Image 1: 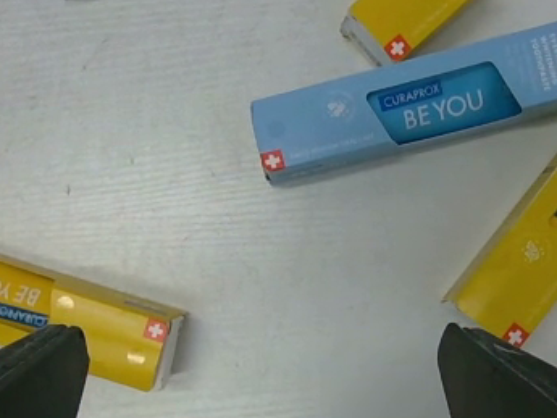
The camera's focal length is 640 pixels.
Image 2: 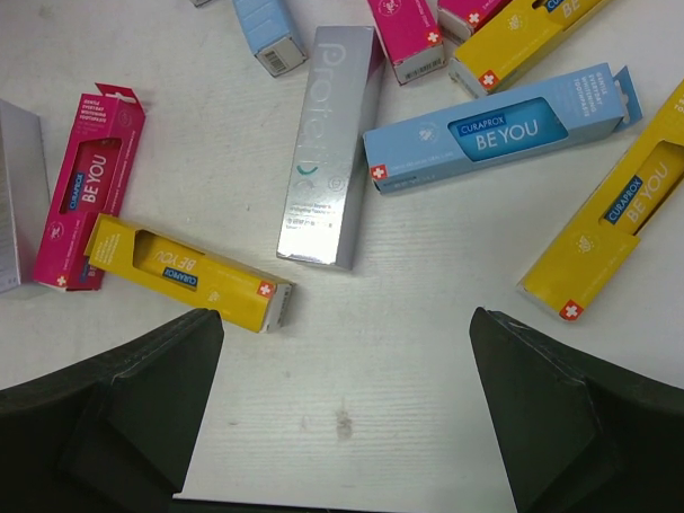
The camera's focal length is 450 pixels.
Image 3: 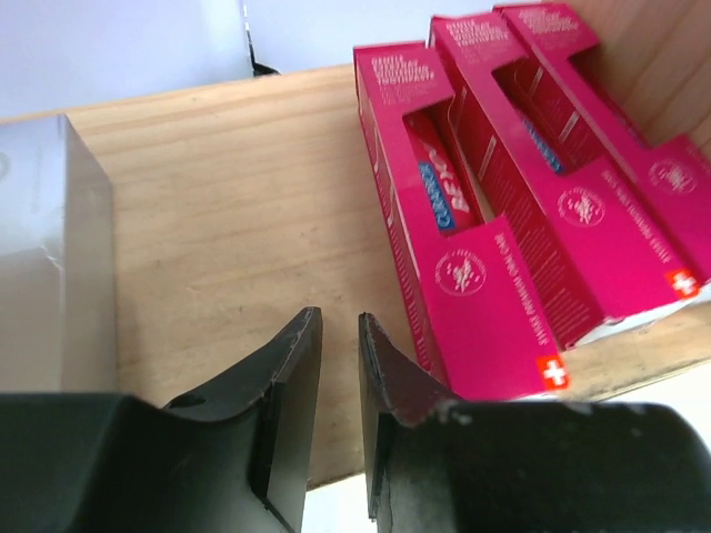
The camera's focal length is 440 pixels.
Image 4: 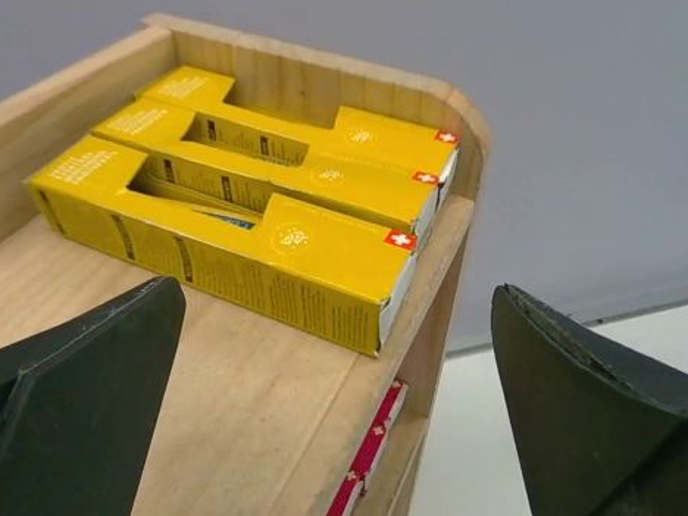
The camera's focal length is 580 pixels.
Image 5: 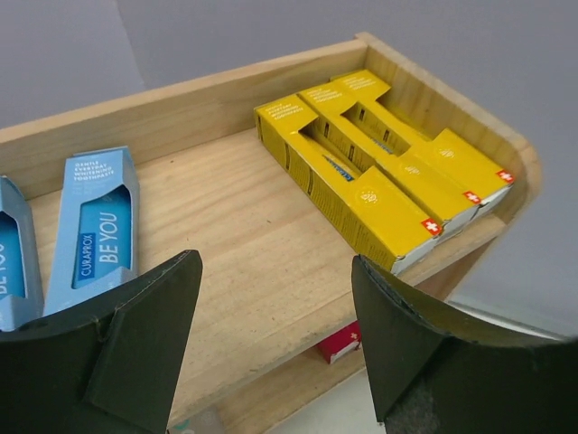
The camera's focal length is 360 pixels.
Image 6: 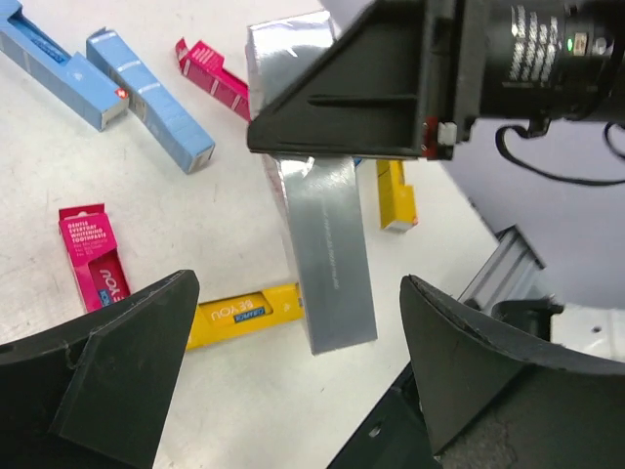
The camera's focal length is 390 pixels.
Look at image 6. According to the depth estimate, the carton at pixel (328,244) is 199 millimetres from the camera.
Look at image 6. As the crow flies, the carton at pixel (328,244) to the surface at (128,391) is 122 millimetres.
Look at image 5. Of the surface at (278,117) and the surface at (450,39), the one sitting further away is the surface at (450,39).
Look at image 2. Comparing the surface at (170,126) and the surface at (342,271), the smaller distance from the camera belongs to the surface at (342,271).
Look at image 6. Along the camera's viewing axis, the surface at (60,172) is 358 millimetres out.
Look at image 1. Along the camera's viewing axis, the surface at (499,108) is 314 millimetres out.
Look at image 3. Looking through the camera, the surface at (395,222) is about 171 millimetres away.
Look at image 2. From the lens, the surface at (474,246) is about 304 millimetres away.
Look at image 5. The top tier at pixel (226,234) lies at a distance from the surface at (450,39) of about 314 millimetres.
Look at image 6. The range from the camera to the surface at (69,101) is 374 millimetres.
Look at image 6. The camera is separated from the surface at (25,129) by 357 millimetres.
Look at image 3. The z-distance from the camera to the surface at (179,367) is 158 millimetres.
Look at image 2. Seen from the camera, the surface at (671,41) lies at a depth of 287 millimetres.
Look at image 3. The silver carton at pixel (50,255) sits 136 millimetres from the camera.
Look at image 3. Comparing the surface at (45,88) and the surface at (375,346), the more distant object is the surface at (45,88).
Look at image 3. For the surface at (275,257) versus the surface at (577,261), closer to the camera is the surface at (577,261).
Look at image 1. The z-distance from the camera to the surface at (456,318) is 325 millimetres.
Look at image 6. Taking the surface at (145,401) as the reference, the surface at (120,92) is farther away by 274 millimetres.
